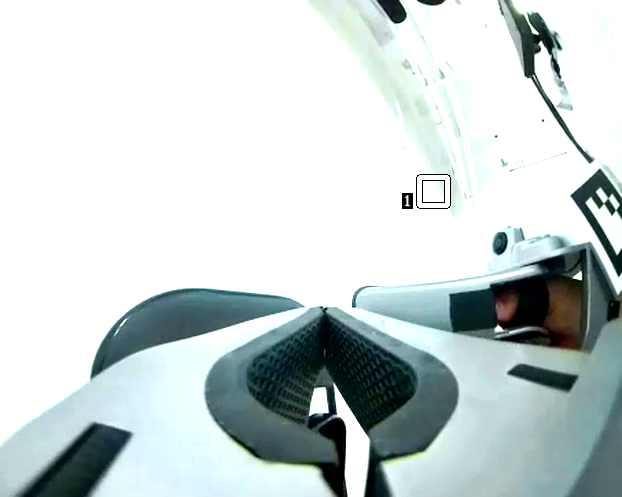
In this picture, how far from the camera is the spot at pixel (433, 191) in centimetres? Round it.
214 cm

